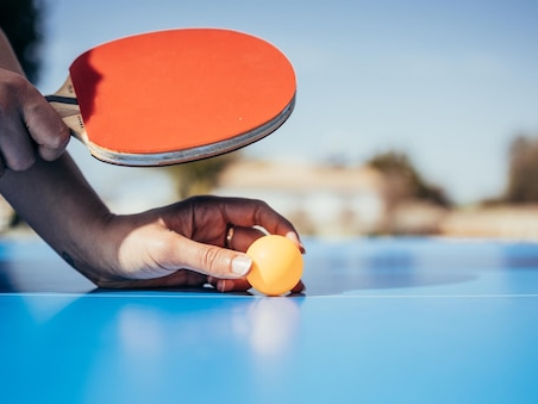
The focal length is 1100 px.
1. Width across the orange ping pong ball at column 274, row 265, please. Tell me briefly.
I'd estimate 4 centimetres.
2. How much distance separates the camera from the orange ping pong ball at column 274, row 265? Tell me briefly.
Approximately 74 centimetres.
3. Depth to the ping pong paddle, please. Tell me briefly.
The depth is 76 centimetres.
